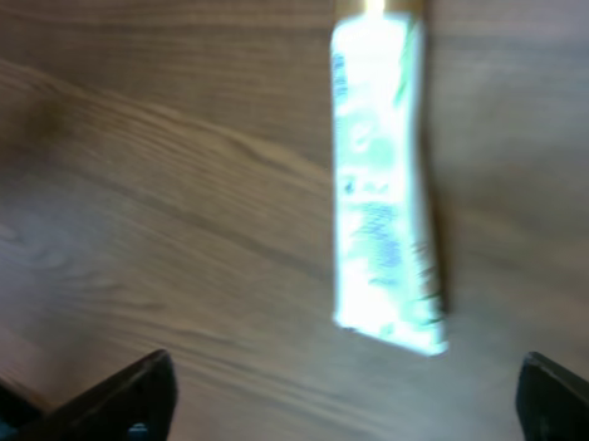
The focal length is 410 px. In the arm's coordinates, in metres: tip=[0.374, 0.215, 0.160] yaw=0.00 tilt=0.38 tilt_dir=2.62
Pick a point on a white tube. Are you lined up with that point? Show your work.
White tube: at (388, 284)
Spot straight below the gripper: (433, 225)
Offset right in the picture ≈ -0.022 m
Offset up in the picture ≈ -0.035 m
Picture right, in the arm's axes = (cos(yaw), sin(yaw)) = (cos(0.00), sin(0.00)) = (1.000, 0.000)
Picture up, in the arm's axes = (-sin(yaw), cos(yaw)) = (0.000, 1.000)
Move = offset right * picture right + offset up * picture up = -0.022 * (1.000, 0.000) + (-0.035) * (0.000, 1.000) = (-0.022, -0.035) m
Target = tip + move = (0.374, 0.215) + (-0.022, -0.035) = (0.352, 0.180) m
Length of the move = sqrt((-0.022)^2 + (-0.035)^2) = 0.041 m
Lined up (within 0.02 m)? 0.041 >= 0.02, so no
